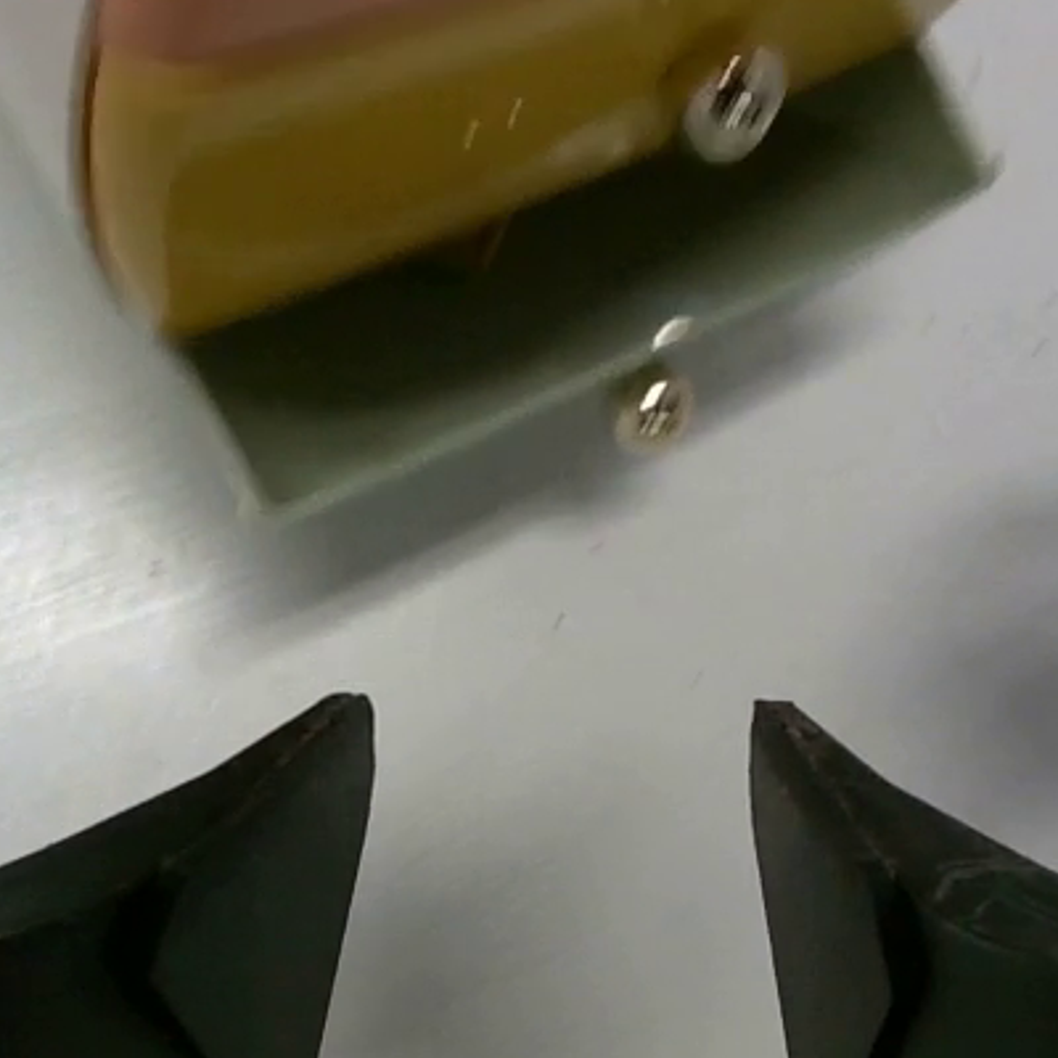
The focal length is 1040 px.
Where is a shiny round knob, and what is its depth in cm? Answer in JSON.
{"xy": [657, 398], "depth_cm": 26.6}
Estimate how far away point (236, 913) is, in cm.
9.5
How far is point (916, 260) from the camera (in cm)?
37.2
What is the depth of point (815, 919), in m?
0.102
